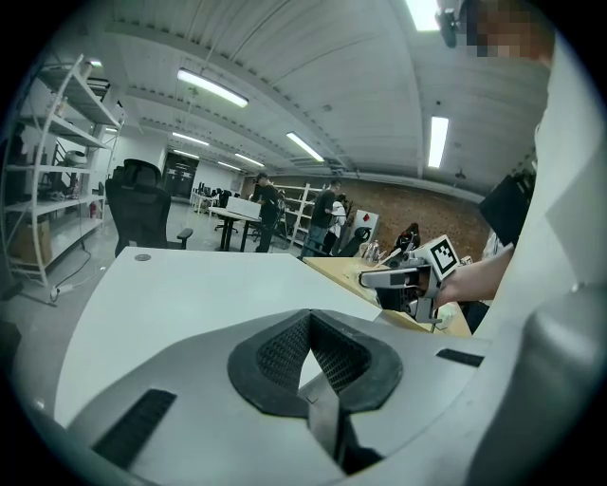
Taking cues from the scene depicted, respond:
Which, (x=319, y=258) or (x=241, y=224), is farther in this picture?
(x=241, y=224)

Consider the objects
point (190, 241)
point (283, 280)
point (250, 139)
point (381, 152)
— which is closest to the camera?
point (283, 280)

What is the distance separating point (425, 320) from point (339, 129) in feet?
10.947

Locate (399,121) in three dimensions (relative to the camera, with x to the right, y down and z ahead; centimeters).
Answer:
(149.0, -194.3, 168.8)

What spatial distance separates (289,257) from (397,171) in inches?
158.79

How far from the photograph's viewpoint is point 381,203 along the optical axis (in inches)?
139.05

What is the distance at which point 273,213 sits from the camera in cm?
239.1

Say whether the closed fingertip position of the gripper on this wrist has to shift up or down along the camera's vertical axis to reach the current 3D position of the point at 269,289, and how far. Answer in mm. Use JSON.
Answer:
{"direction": "down", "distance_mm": 99}

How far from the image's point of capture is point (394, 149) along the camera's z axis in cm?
247.2

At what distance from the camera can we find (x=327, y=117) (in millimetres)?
2169

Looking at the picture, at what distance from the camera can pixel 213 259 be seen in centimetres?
50.0

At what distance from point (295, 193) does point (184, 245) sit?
415.6cm

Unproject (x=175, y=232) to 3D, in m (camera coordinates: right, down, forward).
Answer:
(-2.923, -0.216, 2.540)

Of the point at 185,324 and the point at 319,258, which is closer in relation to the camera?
the point at 185,324

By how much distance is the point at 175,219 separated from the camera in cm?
327.1

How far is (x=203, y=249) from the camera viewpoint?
2.293 m

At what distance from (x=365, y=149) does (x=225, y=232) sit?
3545mm

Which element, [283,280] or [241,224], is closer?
[283,280]

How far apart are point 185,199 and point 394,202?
7.493 metres

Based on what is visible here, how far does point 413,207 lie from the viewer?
3072 mm

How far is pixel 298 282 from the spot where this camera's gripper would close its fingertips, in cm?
45.4

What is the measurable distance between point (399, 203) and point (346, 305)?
3769mm

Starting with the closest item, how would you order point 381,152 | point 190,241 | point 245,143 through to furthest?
point 190,241 → point 381,152 → point 245,143

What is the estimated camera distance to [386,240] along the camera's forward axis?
3400mm

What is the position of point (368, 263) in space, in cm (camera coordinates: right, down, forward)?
(52.8, 18.8, 119.0)

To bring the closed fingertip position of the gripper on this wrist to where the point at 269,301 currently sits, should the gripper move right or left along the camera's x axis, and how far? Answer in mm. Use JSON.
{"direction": "left", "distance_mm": 114}

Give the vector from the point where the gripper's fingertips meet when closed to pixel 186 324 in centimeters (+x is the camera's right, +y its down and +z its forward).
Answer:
(-24.4, 10.7, 9.8)
